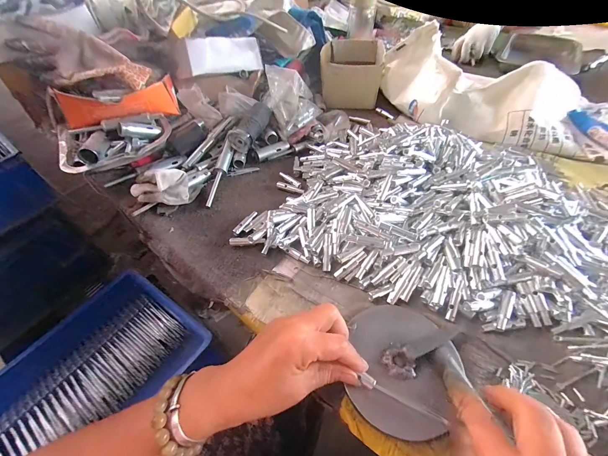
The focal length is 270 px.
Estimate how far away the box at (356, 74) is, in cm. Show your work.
Endpoints: (352, 39), (352, 109)
True size ≈ 17.2 cm
Size in pixels = 109 - 39 = 70 px
Depth = focal length * true size / size in pixels = 270 * 17.2 / 70 = 66.3 cm
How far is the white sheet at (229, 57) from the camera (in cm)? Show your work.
Endpoints: (188, 58), (260, 51)
True size ≈ 15.1 cm
Size in pixels = sqrt((260 - 188)^2 + (58 - 51)^2) = 72 px
Depth = focal length * true size / size in pixels = 270 * 15.1 / 72 = 56.6 cm
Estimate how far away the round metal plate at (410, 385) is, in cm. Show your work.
Endpoints: (404, 307), (405, 441)
True size ≈ 14.0 cm
Size in pixels = sqrt((405 - 404)^2 + (441 - 307)^2) = 134 px
Depth = focal length * true size / size in pixels = 270 * 14.0 / 134 = 28.2 cm
